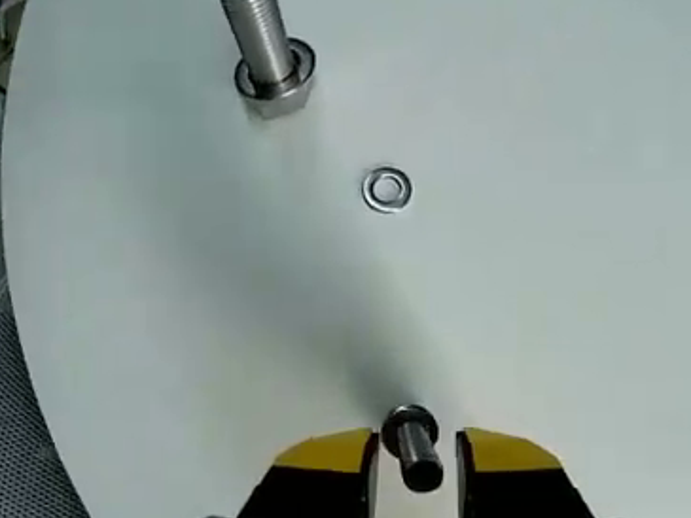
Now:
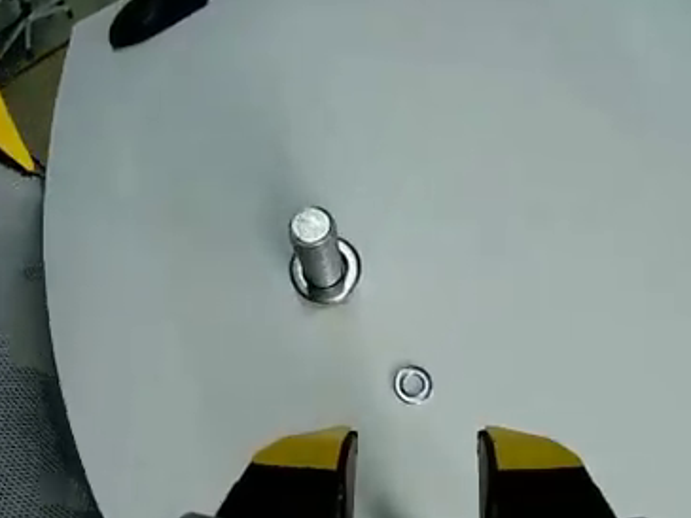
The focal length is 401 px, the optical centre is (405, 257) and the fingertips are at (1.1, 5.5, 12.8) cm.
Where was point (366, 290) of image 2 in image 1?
[326, 95]
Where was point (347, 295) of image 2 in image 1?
[301, 93]
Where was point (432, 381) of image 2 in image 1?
[411, 185]
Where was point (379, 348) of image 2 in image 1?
[345, 155]
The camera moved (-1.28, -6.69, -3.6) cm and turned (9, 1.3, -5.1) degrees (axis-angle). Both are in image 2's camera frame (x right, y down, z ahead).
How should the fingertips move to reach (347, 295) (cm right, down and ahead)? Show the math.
Same point in image 1: (301, 93)
Lens distortion: too large to triangulate
Depth ≈ 20.4 cm
Right of the camera = (x − centre x) × depth / focal length = (347 − 405) × 20.4 / 401 = -3.0 cm
Down from the camera = (y − centre y) × depth / focal length = (295 − 257) × 20.4 / 401 = 1.9 cm
Offset = (right, down, depth) − fingertips = (-3.0, 1.9, 20.4) − (1.1, 5.5, 12.8) = (-4.1, -3.6, 7.6) cm
Is that point where the fingertips would close? no
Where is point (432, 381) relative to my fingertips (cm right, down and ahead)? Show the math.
Same point in image 1: (411, 185)
Lens distortion: small
With the camera's turn undone = (411, 185) rotated by (-9, -1.3, 5.1) degrees = (405, 249)
Shift in y = 249 − 381 = -132 px
Pixels from centre = 249 − 257 = -8 px
Depth = (focal length × move down − pixels from centre × move ahead) / shift = (401 × (-6.69) − (-8) × (-3.6)) / (-132) = (-2682.69 − 28.8) / (-132) = -2711.49 / (-132) = 20.5 cm
Right of the camera ≈ 1.5 cm
Down from the camera ≈ 6.6 cm
Offset = (right, down, depth) − fingertips = (1.5, 6.6, 20.5) − (1.1, 5.5, 12.8) = (0.4, 1.1, 7.7) cm
Is that point where the fingertips would close? no
